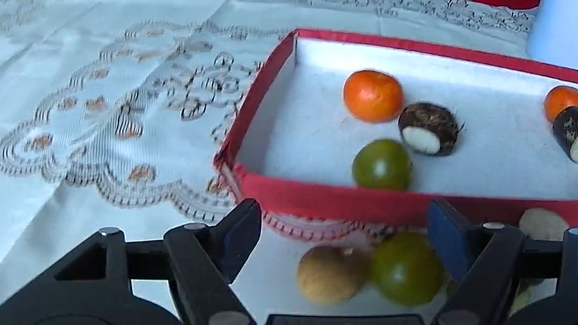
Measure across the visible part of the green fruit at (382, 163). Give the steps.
Real size ~ 3.2 cm
Opposite edges: (353, 162), (411, 165)
Size in the image = sqrt((411 - 353)**2 + (165 - 162)**2) = 58 px
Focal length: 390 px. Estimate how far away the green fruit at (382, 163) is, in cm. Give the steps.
Depth = focal length * real size / size in the image = 390 * 3.2 / 58 = 21.5 cm
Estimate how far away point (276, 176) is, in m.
0.23
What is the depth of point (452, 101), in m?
0.33
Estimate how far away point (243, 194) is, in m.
0.19
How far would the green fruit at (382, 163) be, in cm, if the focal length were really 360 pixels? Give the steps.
Depth = focal length * real size / size in the image = 360 * 3.2 / 58 = 19.9 cm
